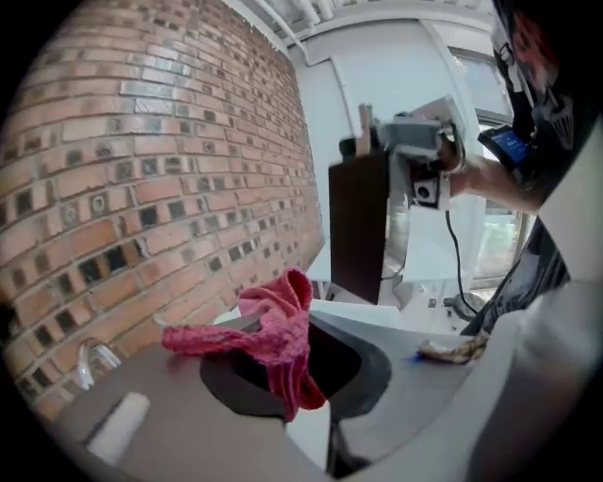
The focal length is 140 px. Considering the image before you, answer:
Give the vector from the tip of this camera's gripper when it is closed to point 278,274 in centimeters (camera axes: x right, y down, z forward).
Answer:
(-13.6, 12.1, 58.3)

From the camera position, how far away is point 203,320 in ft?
1.125

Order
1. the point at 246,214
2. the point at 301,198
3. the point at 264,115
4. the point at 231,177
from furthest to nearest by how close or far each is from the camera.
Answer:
1. the point at 301,198
2. the point at 264,115
3. the point at 246,214
4. the point at 231,177

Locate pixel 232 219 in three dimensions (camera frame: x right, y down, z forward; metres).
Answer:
(-0.252, -0.070, 0.464)

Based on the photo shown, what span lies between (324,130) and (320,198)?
59.2 cm

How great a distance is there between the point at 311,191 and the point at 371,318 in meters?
0.968

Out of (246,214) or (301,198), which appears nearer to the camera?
(246,214)

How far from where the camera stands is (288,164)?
798 millimetres

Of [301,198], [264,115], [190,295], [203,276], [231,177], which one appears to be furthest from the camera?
[301,198]

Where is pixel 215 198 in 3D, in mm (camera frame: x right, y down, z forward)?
(-284, -134, 402)

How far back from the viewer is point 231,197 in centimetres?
45.9

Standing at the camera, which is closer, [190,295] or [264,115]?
[190,295]

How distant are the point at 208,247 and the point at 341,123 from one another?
49.67 inches

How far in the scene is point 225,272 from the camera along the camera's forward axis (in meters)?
0.433

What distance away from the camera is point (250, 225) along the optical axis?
0.541 meters

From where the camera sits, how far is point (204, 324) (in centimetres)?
34.4

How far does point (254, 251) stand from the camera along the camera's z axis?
1.831 ft

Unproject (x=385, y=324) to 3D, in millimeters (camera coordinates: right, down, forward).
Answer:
(226, 235, 327)

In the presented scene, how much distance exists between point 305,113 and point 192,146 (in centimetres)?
114.1

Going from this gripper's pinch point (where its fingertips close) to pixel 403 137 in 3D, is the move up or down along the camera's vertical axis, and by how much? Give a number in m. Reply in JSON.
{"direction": "up", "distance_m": 0.136}

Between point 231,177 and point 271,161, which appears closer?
point 231,177

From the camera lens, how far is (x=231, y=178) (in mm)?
453

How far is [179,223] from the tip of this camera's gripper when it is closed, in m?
0.403

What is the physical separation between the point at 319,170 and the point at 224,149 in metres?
0.892

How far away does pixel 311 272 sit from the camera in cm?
77.1

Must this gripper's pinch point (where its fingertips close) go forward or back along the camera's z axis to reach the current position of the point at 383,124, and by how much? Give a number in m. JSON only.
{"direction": "back", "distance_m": 0.021}

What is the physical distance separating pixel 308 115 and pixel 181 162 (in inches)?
46.89
